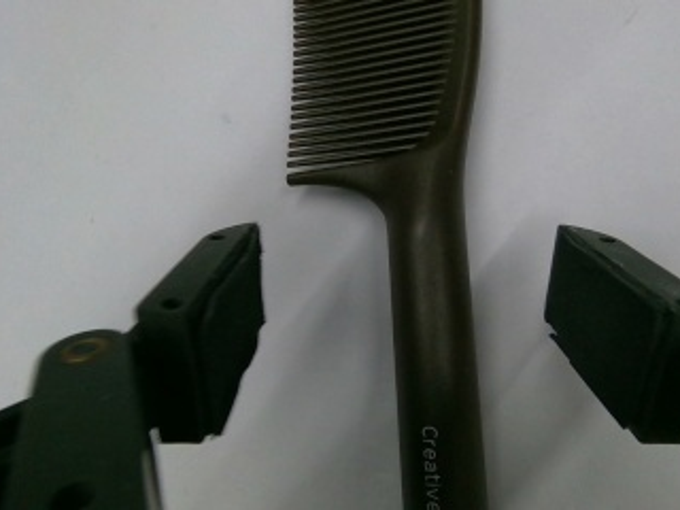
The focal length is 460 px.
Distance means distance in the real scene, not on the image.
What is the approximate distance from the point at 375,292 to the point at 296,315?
22mm

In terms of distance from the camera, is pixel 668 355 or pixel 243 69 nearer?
pixel 668 355

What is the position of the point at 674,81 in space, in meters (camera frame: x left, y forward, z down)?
(-0.082, 0.106, -0.043)

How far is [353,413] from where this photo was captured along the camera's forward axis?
0.389ft

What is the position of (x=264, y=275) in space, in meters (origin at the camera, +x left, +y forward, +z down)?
(0.020, 0.127, 0.006)

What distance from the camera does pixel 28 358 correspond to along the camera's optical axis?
0.470 feet

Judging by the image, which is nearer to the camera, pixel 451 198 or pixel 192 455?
pixel 451 198

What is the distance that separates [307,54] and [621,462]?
0.130 meters

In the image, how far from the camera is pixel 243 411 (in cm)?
12.6

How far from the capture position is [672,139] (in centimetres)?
10.6

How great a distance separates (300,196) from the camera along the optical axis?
0.127m

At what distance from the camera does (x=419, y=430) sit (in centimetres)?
9.8

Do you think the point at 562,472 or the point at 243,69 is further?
the point at 243,69

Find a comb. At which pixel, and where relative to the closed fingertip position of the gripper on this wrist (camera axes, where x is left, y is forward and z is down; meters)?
(426, 213), offset (-0.002, -0.006, -0.017)

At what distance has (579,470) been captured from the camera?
0.104 m

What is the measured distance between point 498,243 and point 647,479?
0.065 m

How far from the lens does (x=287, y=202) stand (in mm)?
128

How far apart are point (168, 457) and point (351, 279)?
0.231 ft
